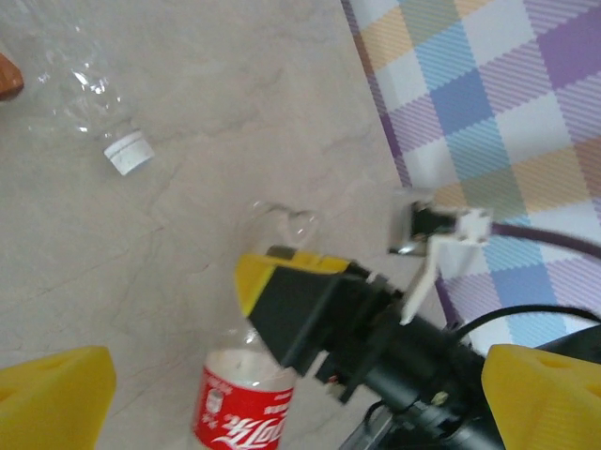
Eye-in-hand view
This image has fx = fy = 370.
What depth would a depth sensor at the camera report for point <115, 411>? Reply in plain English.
The depth of point <115, 411> is 259 millimetres.
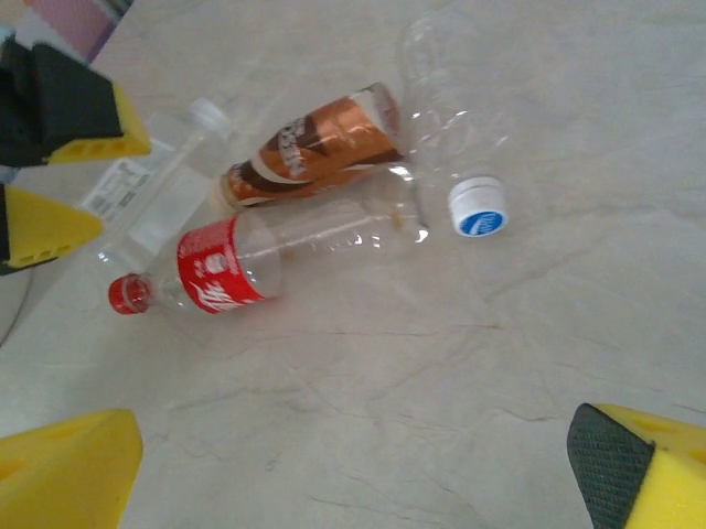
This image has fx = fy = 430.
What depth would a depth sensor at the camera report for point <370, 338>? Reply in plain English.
The depth of point <370, 338> is 277 millimetres.
